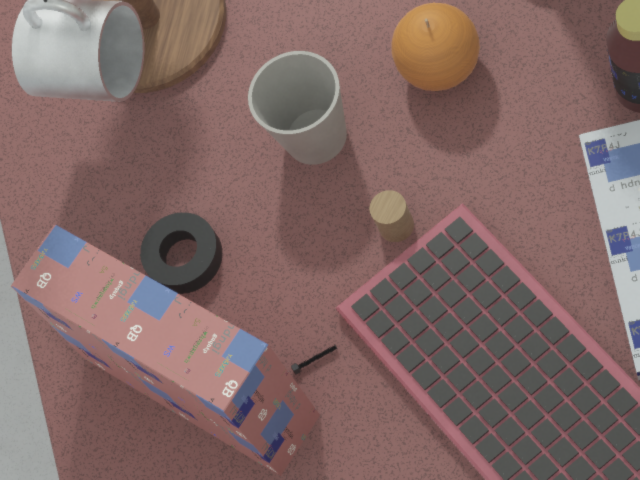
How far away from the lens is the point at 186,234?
4.714ft

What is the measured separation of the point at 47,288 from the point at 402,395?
0.929ft

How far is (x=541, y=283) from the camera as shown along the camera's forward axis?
1360 mm

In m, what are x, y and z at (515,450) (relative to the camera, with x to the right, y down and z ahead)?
(0.143, 0.154, 1.294)

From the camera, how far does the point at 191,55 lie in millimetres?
1502

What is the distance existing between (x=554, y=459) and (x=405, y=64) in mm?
340

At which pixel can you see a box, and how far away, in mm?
(168,348), 1234 mm

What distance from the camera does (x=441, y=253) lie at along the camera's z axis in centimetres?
137.1

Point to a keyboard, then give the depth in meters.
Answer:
[498,360], 1.328 meters

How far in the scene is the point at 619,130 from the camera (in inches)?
54.17

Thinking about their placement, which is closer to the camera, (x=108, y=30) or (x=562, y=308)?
(x=562, y=308)

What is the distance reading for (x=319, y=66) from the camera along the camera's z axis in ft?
4.612

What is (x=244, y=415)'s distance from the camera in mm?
1238

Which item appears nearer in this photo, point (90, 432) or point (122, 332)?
point (122, 332)

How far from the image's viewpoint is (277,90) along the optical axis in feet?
4.690

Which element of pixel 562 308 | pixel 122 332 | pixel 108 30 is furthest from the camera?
pixel 108 30

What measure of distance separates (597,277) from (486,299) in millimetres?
87

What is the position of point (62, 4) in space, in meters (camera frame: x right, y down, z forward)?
(-0.196, -0.179, 1.344)

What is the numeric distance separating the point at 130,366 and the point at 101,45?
300 mm
